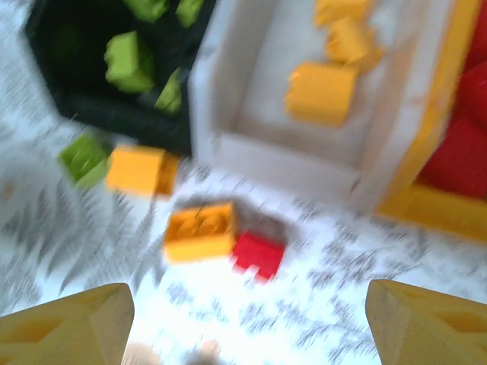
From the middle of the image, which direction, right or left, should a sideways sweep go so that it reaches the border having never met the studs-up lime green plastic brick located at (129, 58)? right
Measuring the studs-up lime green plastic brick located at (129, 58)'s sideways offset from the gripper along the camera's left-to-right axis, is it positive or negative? negative
